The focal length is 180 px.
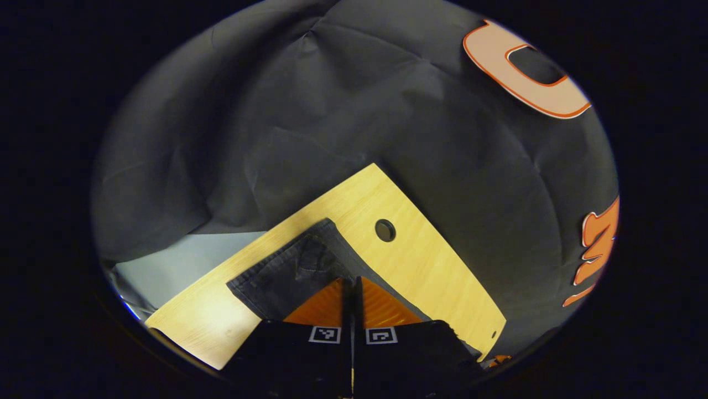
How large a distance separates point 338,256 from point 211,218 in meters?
0.707

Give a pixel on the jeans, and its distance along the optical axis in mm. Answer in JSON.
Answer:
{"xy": [290, 266], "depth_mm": 222}

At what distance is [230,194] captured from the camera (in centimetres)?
55.4

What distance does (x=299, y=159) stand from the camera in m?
0.484

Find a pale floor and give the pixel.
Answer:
[182,257]

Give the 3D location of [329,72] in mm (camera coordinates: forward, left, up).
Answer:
(287, 55, 329)

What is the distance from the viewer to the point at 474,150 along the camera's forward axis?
26.9 cm

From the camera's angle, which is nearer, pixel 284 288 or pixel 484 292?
pixel 284 288

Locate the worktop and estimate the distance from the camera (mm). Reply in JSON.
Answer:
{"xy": [425, 271], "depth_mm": 341}

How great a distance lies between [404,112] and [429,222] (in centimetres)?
30.6

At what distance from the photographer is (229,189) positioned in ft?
1.736

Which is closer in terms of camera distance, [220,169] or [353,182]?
[353,182]

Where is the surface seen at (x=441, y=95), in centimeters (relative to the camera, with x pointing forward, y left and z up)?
(24.7, -16.5, 23.2)

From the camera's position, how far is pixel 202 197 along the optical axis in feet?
1.568

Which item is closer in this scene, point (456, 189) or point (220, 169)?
point (456, 189)

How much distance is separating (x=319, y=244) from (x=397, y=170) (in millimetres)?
279

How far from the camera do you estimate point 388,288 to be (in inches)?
11.02

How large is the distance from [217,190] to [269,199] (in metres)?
0.212

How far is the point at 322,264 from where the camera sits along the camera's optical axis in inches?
9.65

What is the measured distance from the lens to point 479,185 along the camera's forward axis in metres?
0.298
